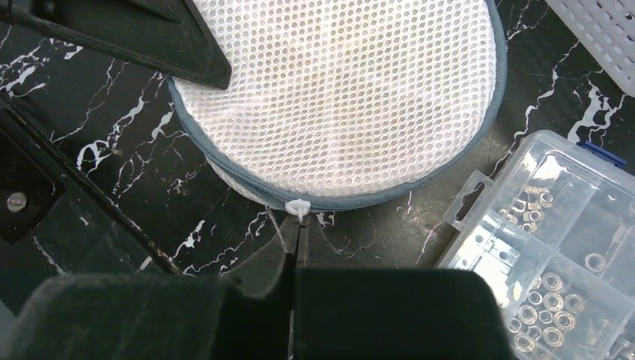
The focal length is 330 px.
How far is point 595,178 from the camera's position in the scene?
0.20 meters

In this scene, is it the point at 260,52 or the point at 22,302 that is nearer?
the point at 260,52

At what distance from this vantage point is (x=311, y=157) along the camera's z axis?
0.15 m

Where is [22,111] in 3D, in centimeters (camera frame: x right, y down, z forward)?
(-30.2, -7.4, 32.9)

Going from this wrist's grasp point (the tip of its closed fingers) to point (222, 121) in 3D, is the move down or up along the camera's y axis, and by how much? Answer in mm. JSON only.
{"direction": "up", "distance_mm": 47}

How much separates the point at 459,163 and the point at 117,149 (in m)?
0.31

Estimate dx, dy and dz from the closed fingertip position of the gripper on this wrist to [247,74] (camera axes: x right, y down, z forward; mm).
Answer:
(-26, -70, 7)

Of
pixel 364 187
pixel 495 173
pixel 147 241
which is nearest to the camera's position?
pixel 364 187

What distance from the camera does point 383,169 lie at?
14.6cm

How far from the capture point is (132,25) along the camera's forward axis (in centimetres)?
13.7

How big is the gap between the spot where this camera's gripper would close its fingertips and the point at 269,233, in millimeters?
128

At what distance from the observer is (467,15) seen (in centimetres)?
14.6

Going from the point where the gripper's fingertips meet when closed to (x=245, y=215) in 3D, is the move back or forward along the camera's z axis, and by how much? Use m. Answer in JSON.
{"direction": "forward", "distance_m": 0.126}

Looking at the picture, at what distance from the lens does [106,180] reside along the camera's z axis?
30.1 cm

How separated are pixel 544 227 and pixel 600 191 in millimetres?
43

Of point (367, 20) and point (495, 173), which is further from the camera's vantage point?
point (495, 173)

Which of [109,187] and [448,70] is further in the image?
[109,187]

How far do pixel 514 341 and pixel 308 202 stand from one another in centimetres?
19.2

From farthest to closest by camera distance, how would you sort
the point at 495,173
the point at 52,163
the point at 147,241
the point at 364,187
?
1. the point at 52,163
2. the point at 147,241
3. the point at 495,173
4. the point at 364,187

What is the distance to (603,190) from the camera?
205 mm

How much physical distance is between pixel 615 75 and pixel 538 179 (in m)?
0.12

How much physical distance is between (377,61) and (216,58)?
7.7 cm

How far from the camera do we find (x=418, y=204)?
10.14 inches

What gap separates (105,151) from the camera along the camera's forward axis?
1.006 feet

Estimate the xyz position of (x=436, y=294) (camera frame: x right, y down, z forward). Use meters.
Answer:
(0.012, 0.011, 0.032)

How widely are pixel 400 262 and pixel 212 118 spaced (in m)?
0.18

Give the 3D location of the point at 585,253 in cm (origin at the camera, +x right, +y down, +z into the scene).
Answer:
(18.1, 4.8, 21.8)
